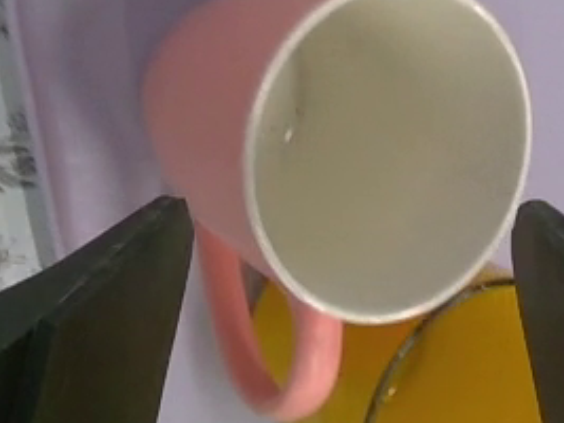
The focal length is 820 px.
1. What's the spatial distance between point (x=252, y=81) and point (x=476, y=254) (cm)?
7.8 cm
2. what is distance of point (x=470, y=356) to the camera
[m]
0.292 m
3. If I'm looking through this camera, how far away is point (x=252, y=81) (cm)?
16.9 cm
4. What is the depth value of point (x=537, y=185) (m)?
0.355 m
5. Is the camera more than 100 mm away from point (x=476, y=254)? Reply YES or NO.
YES
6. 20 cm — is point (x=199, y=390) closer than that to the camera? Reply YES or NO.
NO
